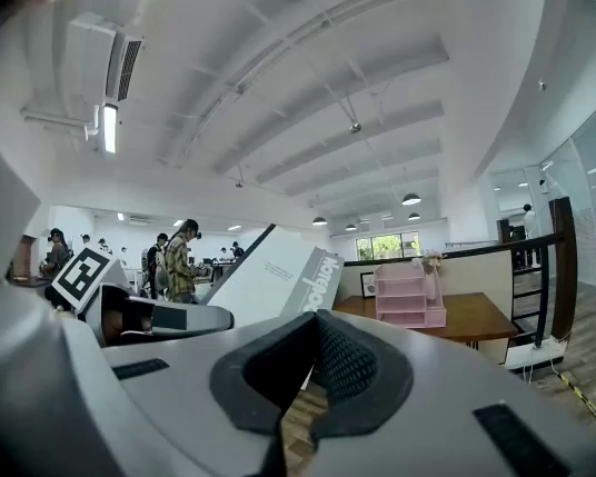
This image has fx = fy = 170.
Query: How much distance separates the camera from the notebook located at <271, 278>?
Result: 0.22 m
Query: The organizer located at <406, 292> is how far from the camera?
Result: 0.64 m
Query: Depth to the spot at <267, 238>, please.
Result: 0.27 m
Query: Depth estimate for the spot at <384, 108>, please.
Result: 2.41 m
